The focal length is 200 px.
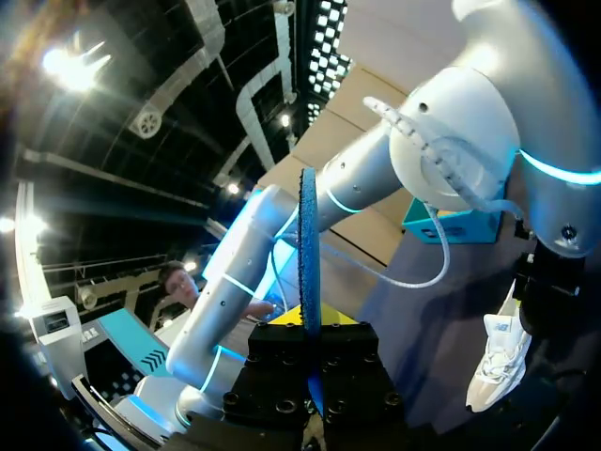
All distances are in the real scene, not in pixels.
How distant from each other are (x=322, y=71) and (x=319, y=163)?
3.734 m

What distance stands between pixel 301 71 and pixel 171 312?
8.199 meters

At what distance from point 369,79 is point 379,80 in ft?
0.479

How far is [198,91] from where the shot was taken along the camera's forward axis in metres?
2.904

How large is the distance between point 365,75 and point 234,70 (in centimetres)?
311.2

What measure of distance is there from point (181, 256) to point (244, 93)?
5.466 meters

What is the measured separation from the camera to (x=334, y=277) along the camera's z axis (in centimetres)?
203.2

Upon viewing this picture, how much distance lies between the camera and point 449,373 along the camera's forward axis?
0.284 meters

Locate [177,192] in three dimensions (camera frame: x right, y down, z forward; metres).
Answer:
(-3.764, -1.078, 4.466)

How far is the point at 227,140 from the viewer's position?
4.711 m

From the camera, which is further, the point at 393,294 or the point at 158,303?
the point at 158,303

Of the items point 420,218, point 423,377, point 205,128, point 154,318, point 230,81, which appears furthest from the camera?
point 154,318

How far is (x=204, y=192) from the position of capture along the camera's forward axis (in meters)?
5.339

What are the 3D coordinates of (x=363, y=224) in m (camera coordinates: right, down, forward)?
(0.561, -0.079, 2.186)

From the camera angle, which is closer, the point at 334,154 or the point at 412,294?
the point at 412,294

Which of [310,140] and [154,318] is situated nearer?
[310,140]

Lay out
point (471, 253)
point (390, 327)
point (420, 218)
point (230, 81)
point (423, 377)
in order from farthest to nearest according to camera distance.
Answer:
point (230, 81) > point (420, 218) > point (390, 327) > point (471, 253) > point (423, 377)

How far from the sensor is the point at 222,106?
370.6 centimetres

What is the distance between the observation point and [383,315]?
71.5cm

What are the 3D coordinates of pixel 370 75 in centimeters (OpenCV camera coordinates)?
(77.4, -213.5, 201.9)

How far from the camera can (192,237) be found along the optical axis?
5896mm

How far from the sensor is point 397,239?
2262 mm

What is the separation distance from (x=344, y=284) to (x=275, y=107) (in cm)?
541.6
